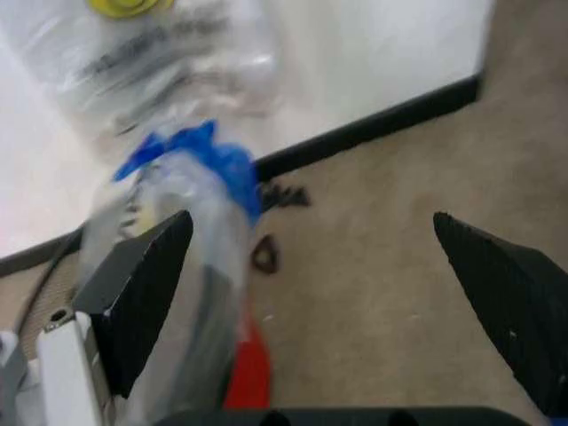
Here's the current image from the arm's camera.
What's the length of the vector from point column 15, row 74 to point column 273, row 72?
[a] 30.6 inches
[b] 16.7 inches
[b]
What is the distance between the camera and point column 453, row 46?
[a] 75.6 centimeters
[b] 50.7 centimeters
[b]
